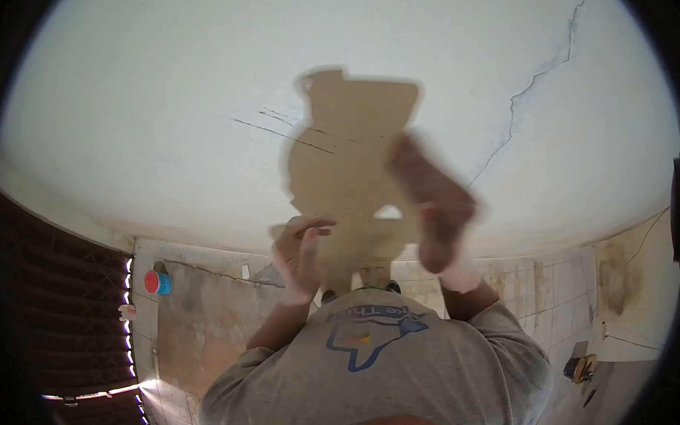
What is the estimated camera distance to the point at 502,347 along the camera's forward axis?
0.186m

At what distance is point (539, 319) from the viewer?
3.856 ft

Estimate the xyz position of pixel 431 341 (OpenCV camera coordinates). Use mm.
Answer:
(115, 163, 237)

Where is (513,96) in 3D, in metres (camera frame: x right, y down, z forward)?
(0.191, -0.126, 0.171)

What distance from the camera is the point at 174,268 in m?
1.413

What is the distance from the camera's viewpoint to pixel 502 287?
1302 mm

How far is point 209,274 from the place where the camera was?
1.387 meters

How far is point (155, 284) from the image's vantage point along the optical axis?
1.181 metres

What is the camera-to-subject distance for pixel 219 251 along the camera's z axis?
4.870 feet

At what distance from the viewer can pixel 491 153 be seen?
0.280 metres

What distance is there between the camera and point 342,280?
55.04 inches

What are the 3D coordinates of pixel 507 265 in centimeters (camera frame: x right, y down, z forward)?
(126.7, 40.8, 135.5)
